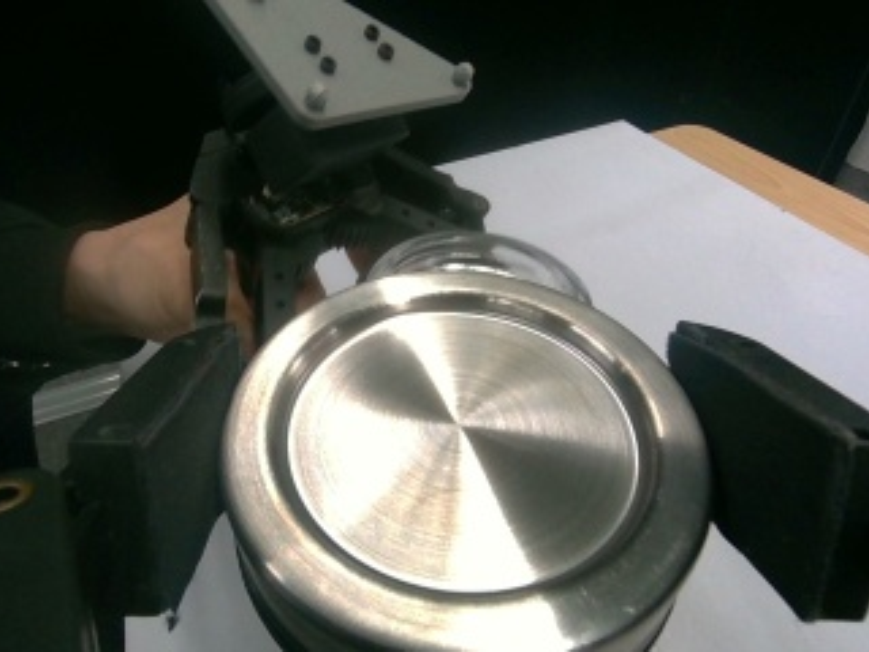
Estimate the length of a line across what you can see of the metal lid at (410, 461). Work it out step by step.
Real size ≈ 6.3 cm
Edges: (224, 461), (704, 461)
Size in the image = 704 − 224 = 480 px
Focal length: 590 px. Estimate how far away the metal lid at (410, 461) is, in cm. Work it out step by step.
Depth = focal length × real size / size in the image = 590 × 6.3 / 480 = 7.7 cm
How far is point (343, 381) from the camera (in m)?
0.086
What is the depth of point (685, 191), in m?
0.492
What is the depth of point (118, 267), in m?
0.243
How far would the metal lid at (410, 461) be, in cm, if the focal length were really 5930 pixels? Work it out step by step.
Depth = focal length × real size / size in the image = 5930 × 6.3 / 480 = 77.8 cm
